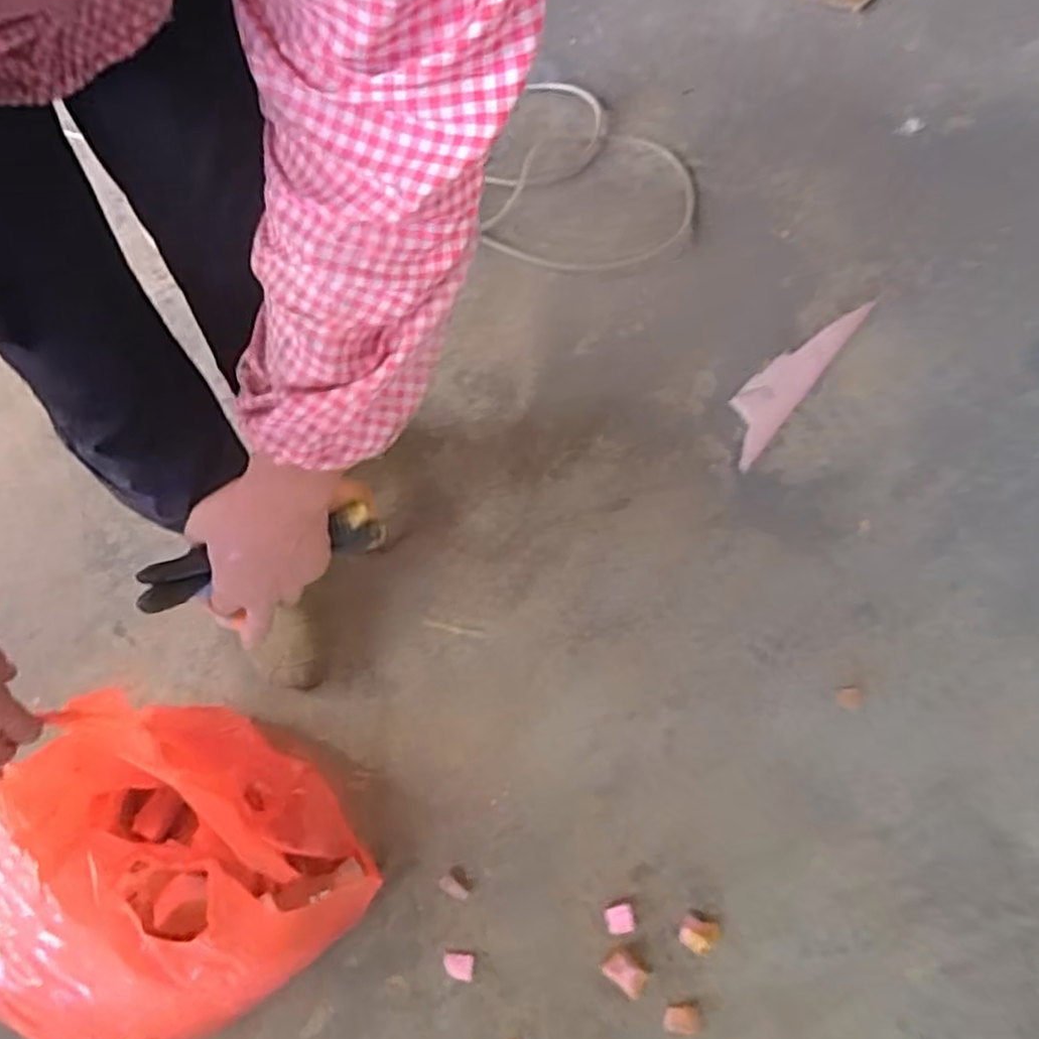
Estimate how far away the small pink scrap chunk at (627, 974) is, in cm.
68.0
